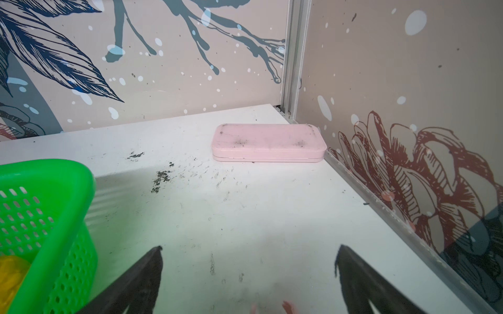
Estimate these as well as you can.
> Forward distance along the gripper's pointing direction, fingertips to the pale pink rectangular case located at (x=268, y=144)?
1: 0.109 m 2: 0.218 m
2: 0.218 m
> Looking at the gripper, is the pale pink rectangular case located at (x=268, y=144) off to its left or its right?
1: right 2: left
1: right
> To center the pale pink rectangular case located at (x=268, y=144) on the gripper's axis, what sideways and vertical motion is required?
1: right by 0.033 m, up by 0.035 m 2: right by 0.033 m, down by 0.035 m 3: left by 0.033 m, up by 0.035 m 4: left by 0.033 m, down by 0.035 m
2: right by 0.033 m, down by 0.035 m
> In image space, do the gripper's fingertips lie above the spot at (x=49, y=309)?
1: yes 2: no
1: yes
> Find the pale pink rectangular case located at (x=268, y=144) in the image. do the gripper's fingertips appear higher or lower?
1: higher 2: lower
2: lower
